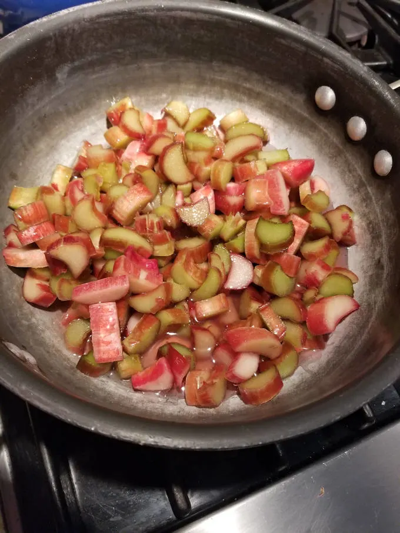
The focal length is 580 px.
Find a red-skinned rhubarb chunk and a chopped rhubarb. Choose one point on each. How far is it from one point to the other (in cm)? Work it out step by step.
Red-skinned rhubarb chunk: pixel (105, 332), depth ≈ 35.5 cm
Chopped rhubarb: pixel (154, 377), depth ≈ 35.2 cm
Difference across the image ≈ 4.0 cm
Depth difference = 35.5 - 35.2 = 0.3 cm
Straight-line distance = sqrt(difference across the image^2 + depth difference^2) = sqrt(4.0^2 + 0.3^2) = 4.0 cm
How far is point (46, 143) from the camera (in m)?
0.433
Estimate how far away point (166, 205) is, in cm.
41.1
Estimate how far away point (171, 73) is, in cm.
45.6
